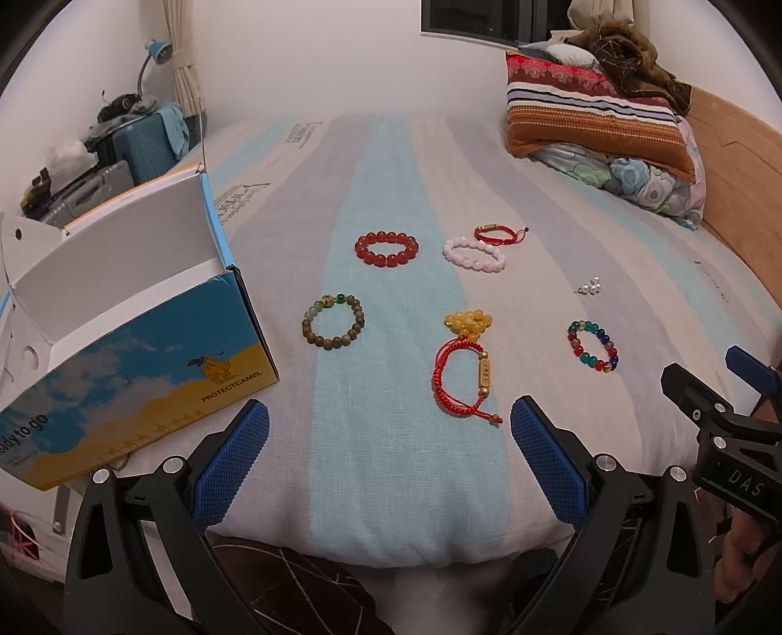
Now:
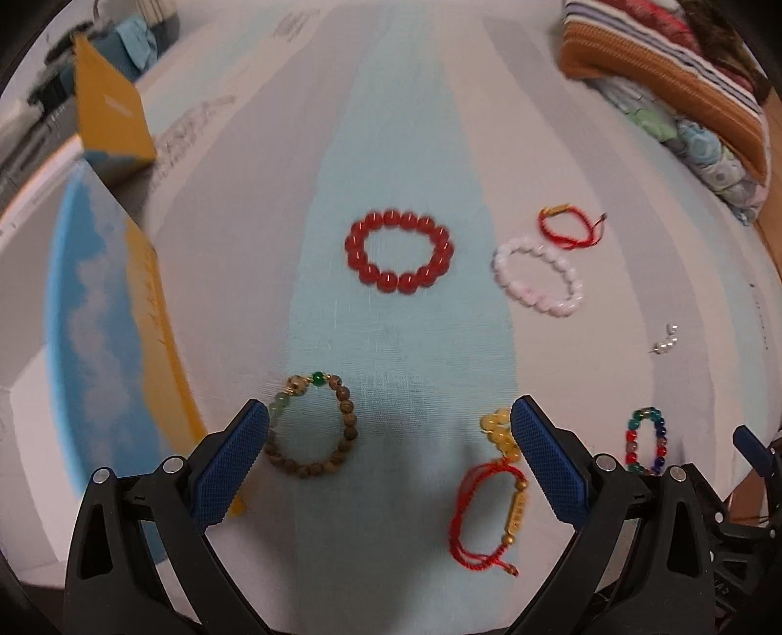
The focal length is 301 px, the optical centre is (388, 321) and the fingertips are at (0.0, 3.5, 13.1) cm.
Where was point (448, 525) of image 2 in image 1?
[433, 379]
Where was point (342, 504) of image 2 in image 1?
[354, 364]
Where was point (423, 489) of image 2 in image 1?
[411, 356]
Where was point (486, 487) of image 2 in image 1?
[456, 356]
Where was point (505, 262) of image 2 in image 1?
[450, 249]
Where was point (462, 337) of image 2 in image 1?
[427, 282]
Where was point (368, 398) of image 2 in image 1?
[371, 309]
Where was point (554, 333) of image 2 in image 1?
[489, 281]
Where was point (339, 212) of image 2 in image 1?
[350, 234]
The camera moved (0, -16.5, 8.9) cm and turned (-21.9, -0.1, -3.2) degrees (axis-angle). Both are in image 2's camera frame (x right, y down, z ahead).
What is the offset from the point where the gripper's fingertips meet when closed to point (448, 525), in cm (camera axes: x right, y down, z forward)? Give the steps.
Match in image 1: (433, 379)
Lens distortion: too large to triangulate
Depth ≈ 14.7 cm
Right of the camera ≈ 3.6 cm
Down from the camera ≈ 12.2 cm
From the fingertips = (right, down, depth) - fingertips = (3.6, 12.2, 14.7) - (0.0, 3.5, 13.1) = (3.6, 8.7, 1.6) cm
Would closing now pinch that exact spot? no
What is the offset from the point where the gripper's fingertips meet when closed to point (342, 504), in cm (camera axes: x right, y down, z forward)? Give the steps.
Match in image 1: (354, 364)
Lens distortion: too large to triangulate
Depth ≈ 15.0 cm
Right of the camera ≈ -2.7 cm
Down from the camera ≈ 10.6 cm
From the fingertips = (right, down, depth) - fingertips = (-2.7, 10.6, 15.0) - (0.0, 3.5, 13.1) = (-2.7, 7.1, 1.9) cm
Would closing now pinch that exact spot? no
